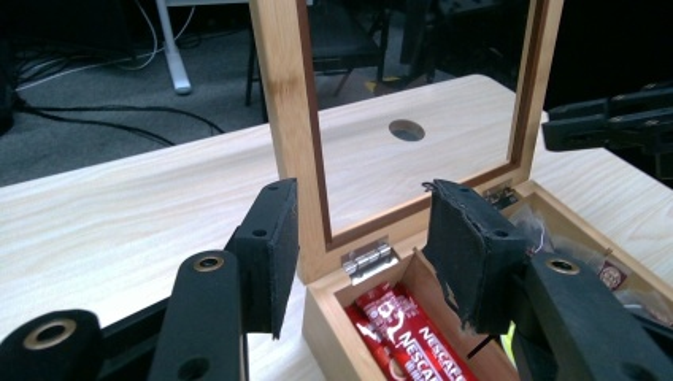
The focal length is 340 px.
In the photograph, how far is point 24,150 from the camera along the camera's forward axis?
1.229 metres

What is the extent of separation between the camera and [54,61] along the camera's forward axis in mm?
1664

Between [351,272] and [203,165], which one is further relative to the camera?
[203,165]

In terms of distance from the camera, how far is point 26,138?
1.269 metres

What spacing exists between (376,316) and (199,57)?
1953mm

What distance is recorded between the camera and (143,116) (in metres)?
1.435

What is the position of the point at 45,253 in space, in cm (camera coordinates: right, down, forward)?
(-24.4, 5.4, 28.7)

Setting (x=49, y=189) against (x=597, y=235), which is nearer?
(x=597, y=235)

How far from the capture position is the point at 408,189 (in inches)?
9.54

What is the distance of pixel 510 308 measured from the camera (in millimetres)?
75

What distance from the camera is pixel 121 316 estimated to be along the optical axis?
258mm

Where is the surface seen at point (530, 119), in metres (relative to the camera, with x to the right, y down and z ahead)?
(0.160, -0.057, 0.279)

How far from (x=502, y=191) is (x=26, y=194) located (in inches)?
17.32

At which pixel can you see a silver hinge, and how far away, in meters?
(369,259), 0.230 meters

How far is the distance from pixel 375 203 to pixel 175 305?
17.9cm

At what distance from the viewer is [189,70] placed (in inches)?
68.29

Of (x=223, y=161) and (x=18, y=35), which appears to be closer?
(x=223, y=161)

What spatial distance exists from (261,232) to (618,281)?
11.28 inches
